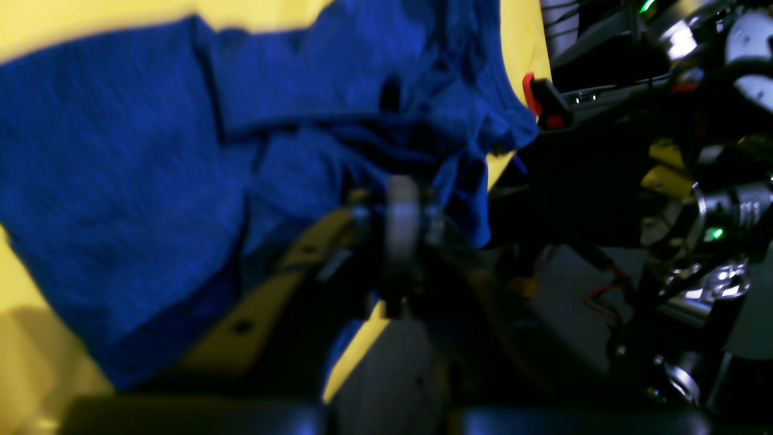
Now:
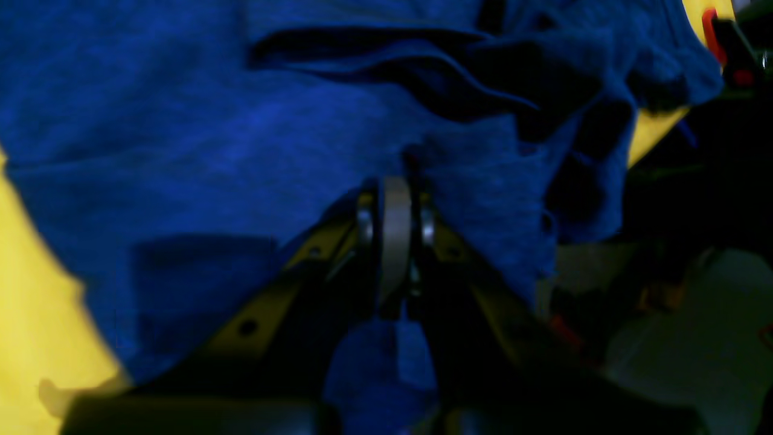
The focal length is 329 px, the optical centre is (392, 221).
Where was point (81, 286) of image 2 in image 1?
[85, 345]
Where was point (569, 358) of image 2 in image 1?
on the gripper
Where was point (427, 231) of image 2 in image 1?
on the gripper
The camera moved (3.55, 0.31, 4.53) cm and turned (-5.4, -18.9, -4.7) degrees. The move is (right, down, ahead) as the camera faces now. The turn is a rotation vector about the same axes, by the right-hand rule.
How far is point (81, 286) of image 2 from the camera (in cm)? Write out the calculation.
In image 1: (85, 345)
Lens distortion: small
Corrected for the turn = (85, 345) rotated by (5.4, 18.9, 4.7) degrees = (244, 274)
Parallax in x = 244 - 81 = 163 px
Pixels from centre = 244 - 392 = -148 px
Depth = (focal length × move right - pixels from centre × move ahead) / parallax = (329 × 3.55 - (-148) × 4.53) / 163 = (1167.95 - (-670.44)) / 163 = 1838.39 / 163 = 11.3 cm
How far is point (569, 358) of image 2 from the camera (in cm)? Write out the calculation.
In image 1: it moves with the camera, so can't triangulate
Depth by eye ≈ 5.8 cm
